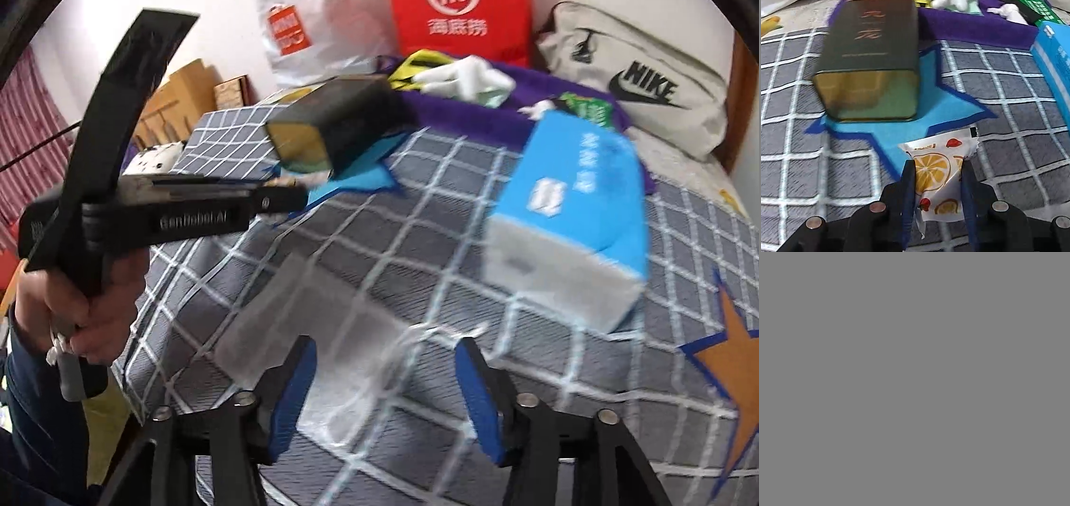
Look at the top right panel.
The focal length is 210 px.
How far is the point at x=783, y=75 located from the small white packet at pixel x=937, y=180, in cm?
19.9 centimetres
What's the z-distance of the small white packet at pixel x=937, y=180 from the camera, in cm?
11.4 centimetres
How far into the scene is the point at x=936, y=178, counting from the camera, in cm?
11.4 centimetres
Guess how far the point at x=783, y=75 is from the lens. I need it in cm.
19.8 centimetres
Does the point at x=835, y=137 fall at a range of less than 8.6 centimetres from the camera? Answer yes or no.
no
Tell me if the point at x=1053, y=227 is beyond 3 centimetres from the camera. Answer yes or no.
yes
